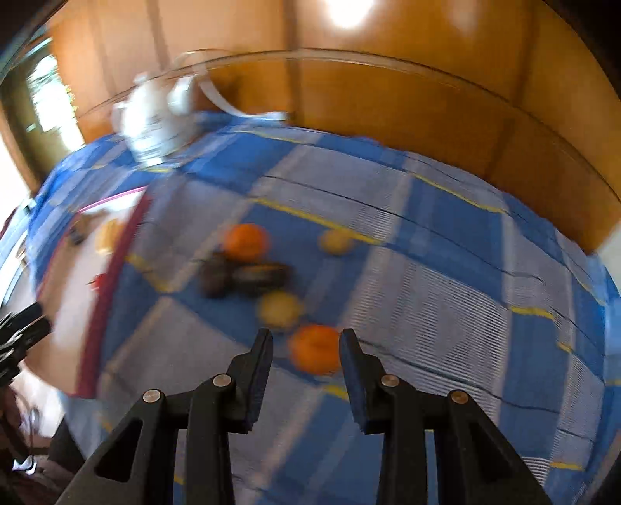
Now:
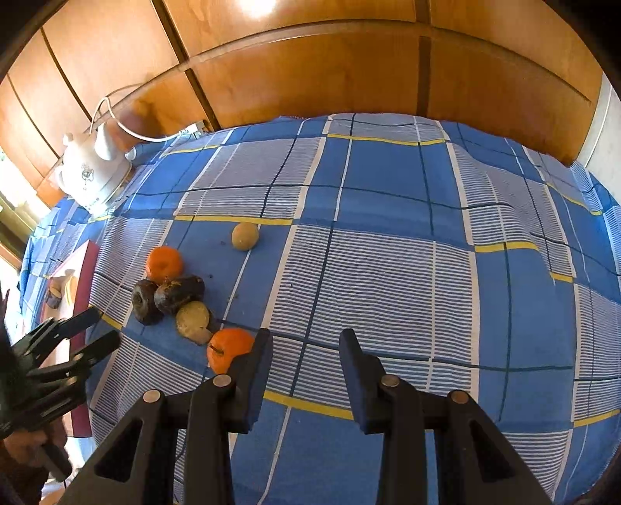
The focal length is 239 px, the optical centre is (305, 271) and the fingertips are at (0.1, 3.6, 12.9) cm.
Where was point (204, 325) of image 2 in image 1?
[289, 316]
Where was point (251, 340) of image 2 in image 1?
[336, 340]
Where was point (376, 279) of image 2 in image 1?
[438, 312]
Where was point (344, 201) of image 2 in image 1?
[422, 239]
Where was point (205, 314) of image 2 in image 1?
[291, 306]
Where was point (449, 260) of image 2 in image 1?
[492, 311]
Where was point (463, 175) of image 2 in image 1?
[514, 246]
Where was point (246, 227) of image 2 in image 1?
[338, 235]
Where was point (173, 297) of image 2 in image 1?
[262, 280]
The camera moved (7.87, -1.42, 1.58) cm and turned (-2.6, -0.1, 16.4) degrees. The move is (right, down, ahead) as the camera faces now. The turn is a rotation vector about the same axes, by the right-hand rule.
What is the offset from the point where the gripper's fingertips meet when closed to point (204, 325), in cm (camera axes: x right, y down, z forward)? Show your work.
Match in image 1: (289, 316)
Lens distortion: too large to triangulate
Estimated depth ~ 17.6 cm
Right of the camera ~ -8.1 cm
Down from the camera ~ 4.3 cm
From the fingertips = (right, down, depth) - fingertips = (-8.1, 4.3, 17.6) - (0.1, 3.6, 12.9) = (-8.2, 0.7, 4.7) cm
Between the fingers? no
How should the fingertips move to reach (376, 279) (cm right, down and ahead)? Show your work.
Match in image 1: (438, 312)
Lens distortion: too large to triangulate
Estimated depth ~ 18.8 cm
Right of the camera ~ 5.8 cm
Down from the camera ~ 0.7 cm
From the fingertips = (right, down, depth) - fingertips = (5.8, 0.7, 18.8) - (0.1, 3.6, 12.9) = (5.7, -2.9, 5.9) cm
Between the fingers? no
